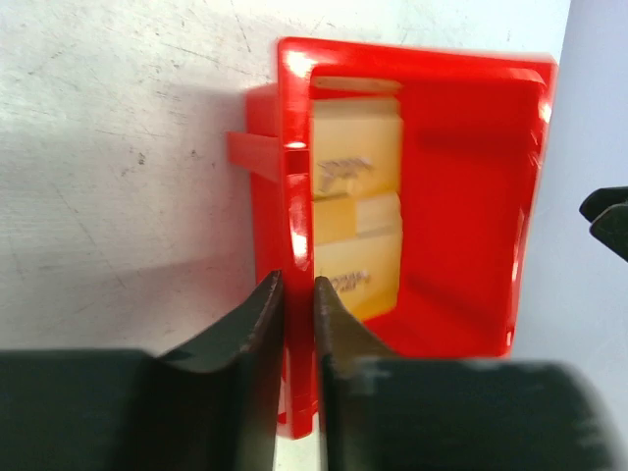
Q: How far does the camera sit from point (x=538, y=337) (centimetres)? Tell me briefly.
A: About 65.5 centimeters from the camera.
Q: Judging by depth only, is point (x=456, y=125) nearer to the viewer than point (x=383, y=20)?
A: Yes
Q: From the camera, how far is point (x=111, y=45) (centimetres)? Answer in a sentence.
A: It's roughly 14.1 centimeters from the lens.
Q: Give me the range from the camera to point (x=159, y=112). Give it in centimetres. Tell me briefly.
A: Close to 15.8 centimeters.
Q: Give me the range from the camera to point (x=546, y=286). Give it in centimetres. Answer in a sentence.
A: It's 64.0 centimeters away.
